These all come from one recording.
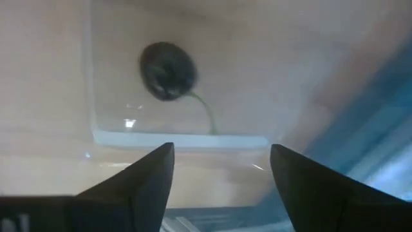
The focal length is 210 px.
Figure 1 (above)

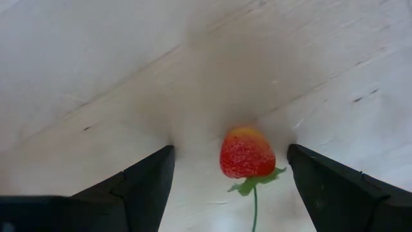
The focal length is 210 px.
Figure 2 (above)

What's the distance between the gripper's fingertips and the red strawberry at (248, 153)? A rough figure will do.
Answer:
23 mm
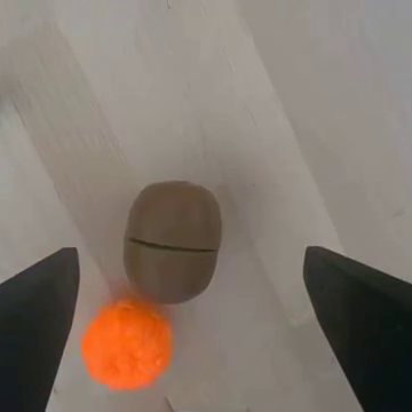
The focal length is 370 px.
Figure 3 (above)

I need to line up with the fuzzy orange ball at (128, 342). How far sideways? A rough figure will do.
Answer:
30 mm left
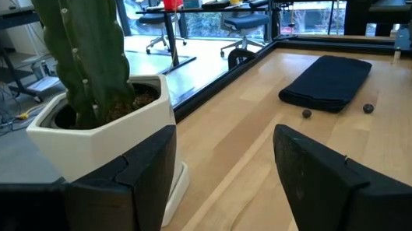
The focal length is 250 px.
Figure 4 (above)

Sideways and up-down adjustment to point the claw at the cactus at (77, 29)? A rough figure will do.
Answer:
116 mm left and 34 mm up
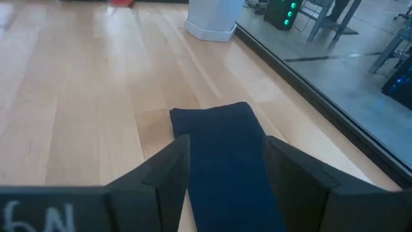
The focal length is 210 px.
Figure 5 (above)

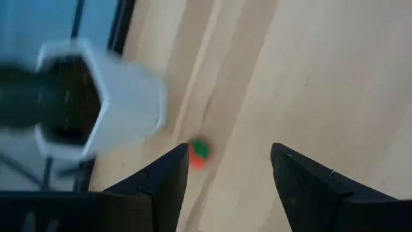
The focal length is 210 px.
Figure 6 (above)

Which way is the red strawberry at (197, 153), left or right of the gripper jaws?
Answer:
Left
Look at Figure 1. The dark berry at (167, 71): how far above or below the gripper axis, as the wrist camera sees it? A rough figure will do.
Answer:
39 mm up
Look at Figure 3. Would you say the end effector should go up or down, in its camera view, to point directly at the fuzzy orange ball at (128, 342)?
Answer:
Down
